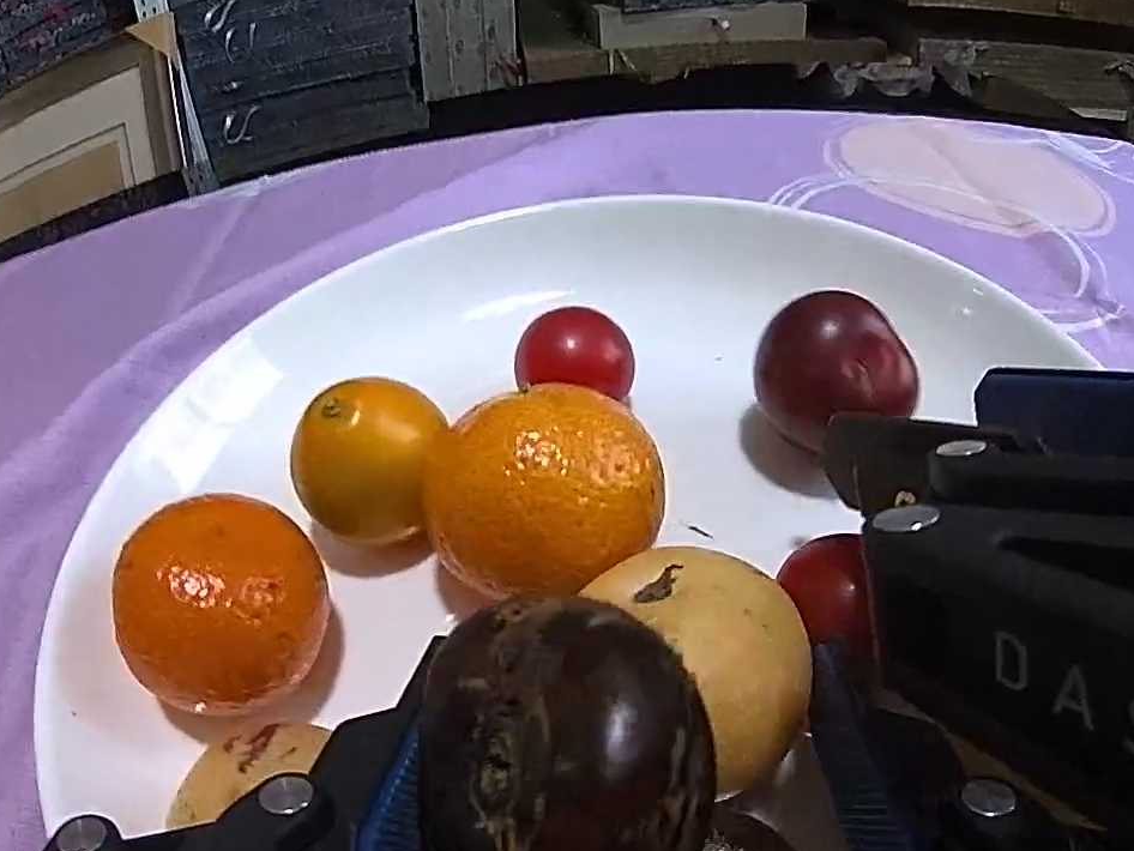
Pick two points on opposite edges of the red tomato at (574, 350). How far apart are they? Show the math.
True size ≈ 2.9 cm
Edges: (521, 343), (634, 358)
Size in pixels = √((634 - 521)² + (358 - 343)²) = 114 px
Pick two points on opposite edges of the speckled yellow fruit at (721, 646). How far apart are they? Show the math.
True size ≈ 4.0 cm
Edges: (654, 549), (789, 746)
Size in pixels = √((789 - 654)² + (746 - 549)²) = 239 px
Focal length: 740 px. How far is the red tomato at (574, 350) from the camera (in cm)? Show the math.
Distance = focal length × true size / size in pixels = 740 × 2.9 / 114 = 18.8 cm
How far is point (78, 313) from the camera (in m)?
0.290
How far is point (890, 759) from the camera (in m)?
0.083
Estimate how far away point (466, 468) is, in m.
0.133
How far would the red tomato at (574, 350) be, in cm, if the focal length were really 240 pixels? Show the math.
Distance = focal length × true size / size in pixels = 240 × 2.9 / 114 = 6.1 cm
